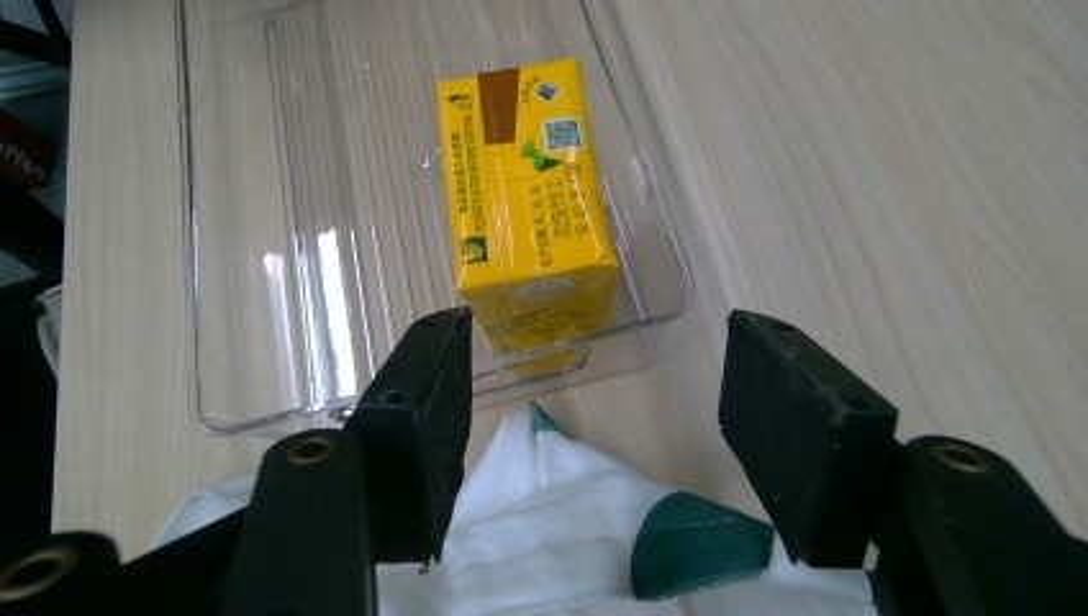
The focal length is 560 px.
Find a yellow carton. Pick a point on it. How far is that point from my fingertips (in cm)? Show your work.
Where the fingertips would meet: pixel (587, 340), depth: about 11.2 cm
Yellow carton: pixel (535, 252), depth: about 13.5 cm
Ahead = object depth - fingertip depth = 13.5 - 11.2 = 2.3 cm
Right of the fingertips: about -1.1 cm
Down from the fingertips: about -2.0 cm
Distance = sqrt(ahead^2 + right^2 + down^2) = sqrt(2.3^2 + (-1.1)^2 + (-2.0)^2) = 3.2 cm
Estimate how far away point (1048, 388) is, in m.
0.23
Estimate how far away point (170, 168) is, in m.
0.29
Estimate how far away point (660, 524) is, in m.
0.17
